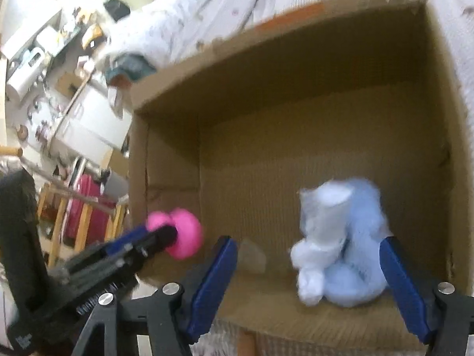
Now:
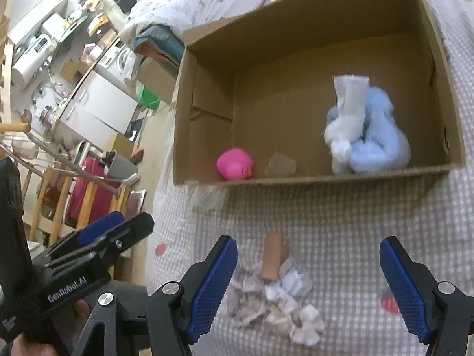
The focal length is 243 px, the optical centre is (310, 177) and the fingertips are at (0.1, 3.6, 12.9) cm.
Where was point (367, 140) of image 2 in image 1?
[346, 263]
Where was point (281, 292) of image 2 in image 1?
out of view
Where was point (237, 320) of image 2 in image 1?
out of view
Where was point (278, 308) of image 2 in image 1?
out of view
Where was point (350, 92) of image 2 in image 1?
[323, 215]
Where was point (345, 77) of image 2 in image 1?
[319, 192]
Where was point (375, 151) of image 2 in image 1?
[354, 285]
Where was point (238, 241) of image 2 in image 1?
[214, 329]
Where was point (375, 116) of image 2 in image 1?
[357, 238]
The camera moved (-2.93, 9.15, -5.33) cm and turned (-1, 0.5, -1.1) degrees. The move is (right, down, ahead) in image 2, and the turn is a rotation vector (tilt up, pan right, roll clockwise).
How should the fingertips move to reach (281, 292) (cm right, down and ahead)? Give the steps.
In image 1: out of view, so can't triangulate
Depth by eye ≈ 21.3 cm
Right of the camera ≈ -2.8 cm
Down from the camera ≈ 11.0 cm
Offset = (right, down, depth) - fingertips = (-2.8, 11.0, 21.3) - (0.1, 3.6, 12.9) = (-2.9, 7.4, 8.4) cm
If I closed now, would that point be between the fingertips? no
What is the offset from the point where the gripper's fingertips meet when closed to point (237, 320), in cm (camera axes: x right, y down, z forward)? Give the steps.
In image 1: out of view, so can't triangulate
Depth by eye ≈ 21.5 cm
Right of the camera ≈ -7.6 cm
Down from the camera ≈ 15.0 cm
Offset = (right, down, depth) - fingertips = (-7.6, 15.0, 21.5) - (0.1, 3.6, 12.9) = (-7.7, 11.4, 8.6) cm
If I closed now, would that point be between the fingertips? no
